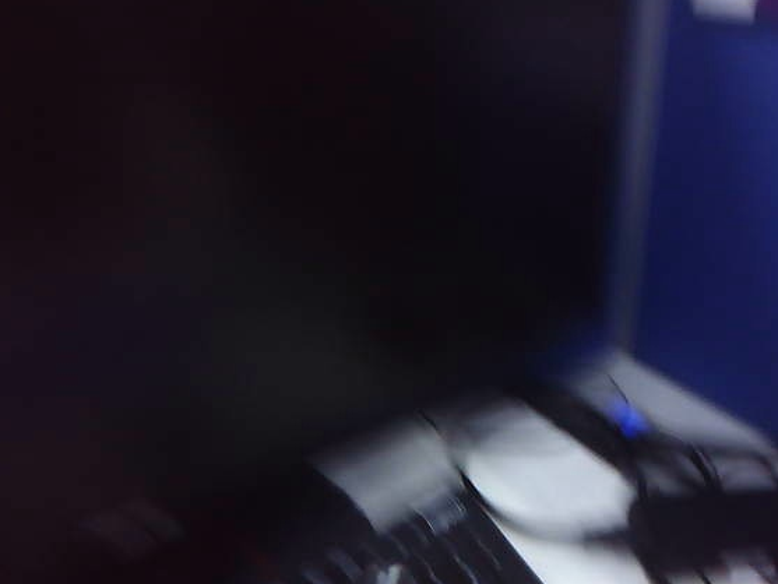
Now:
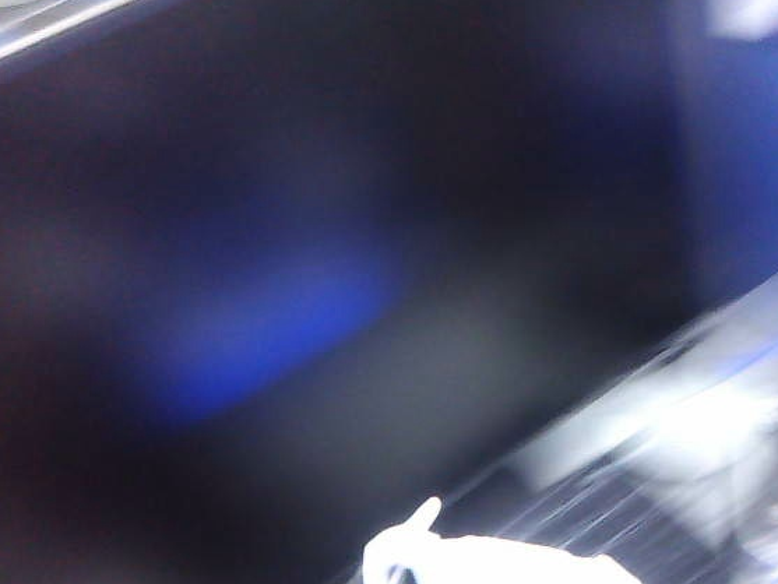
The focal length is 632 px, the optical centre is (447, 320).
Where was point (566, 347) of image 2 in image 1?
[356, 349]
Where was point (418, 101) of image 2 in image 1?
out of view
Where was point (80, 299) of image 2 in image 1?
out of view
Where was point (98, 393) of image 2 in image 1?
out of view
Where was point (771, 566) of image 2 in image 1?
out of view
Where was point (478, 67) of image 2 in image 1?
out of view
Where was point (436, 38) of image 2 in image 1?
out of view
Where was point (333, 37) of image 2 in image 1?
out of view
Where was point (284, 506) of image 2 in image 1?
out of view
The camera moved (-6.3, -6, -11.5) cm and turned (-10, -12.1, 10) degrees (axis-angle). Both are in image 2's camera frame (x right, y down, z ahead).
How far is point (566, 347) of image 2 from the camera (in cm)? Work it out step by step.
In image 1: (356, 349)
Lens distortion: small
With the camera's turn undone = (356, 349) rotated by (10, 12.1, -10) degrees = (486, 242)
Disparity in y = 242 - 347 = -105 px
Pixels from centre = 242 - 320 = -78 px
Depth = (focal length * move down - pixels from centre * move ahead) / disparity = (632 * (-6) - (-78) * (-11.5)) / (-105) = (-3792 - 897) / (-105) = -4689 / (-105) = 44.7 cm
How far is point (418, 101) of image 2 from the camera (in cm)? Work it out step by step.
In image 1: out of view, so can't triangulate
Depth ≈ 30.8 cm
